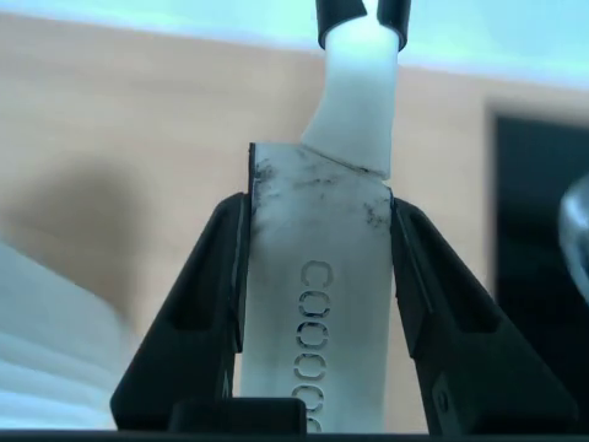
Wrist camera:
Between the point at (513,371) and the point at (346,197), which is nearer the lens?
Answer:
The point at (513,371)
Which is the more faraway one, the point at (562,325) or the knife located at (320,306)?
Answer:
The point at (562,325)
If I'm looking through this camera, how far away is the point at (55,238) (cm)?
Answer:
44.2 centimetres
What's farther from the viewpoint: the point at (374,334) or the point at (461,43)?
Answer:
The point at (461,43)
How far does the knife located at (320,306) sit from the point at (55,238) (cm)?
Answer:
42.5 centimetres
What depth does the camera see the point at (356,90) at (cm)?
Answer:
12.2 centimetres
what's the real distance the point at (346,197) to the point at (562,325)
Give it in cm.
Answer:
37.0 centimetres
